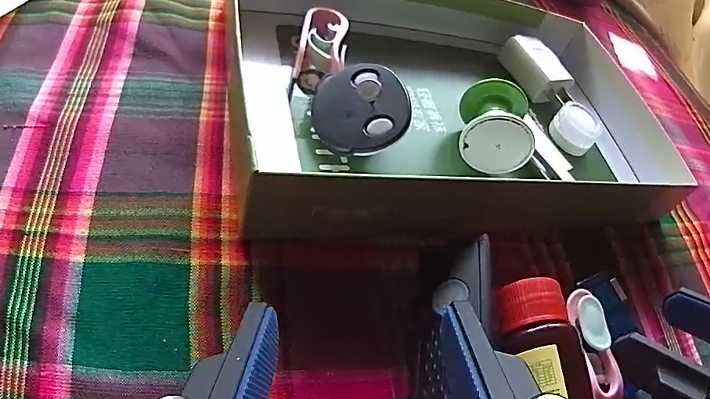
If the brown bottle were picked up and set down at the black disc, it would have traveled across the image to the left.
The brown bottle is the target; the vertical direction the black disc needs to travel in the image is down.
